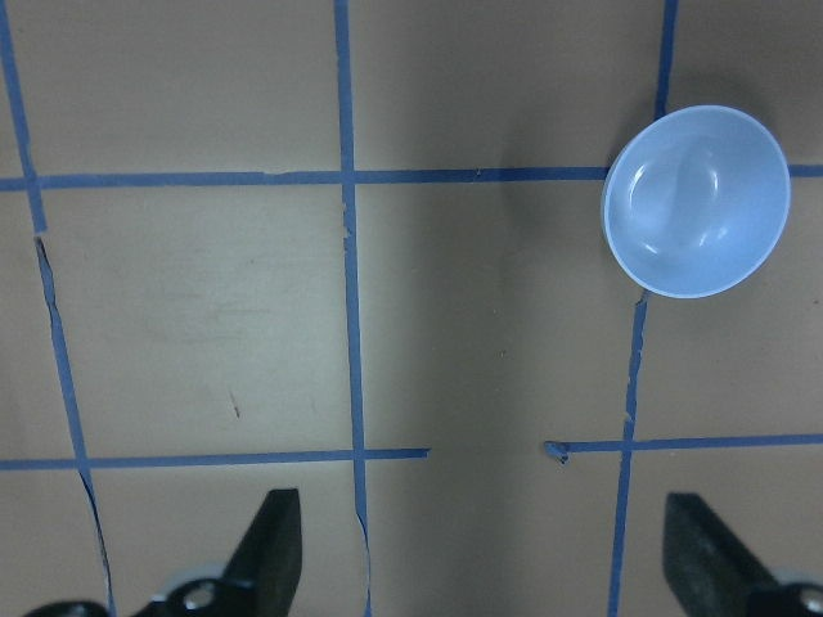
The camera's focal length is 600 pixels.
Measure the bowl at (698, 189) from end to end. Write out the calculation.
True size ≈ 13.3 cm
Edge pixels: (626, 272), (767, 131)
Apparent size = √((767 − 626)² + (272 − 131)²) = 199 px
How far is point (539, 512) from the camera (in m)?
0.550
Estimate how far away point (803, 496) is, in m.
0.557
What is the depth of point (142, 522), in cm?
54.0
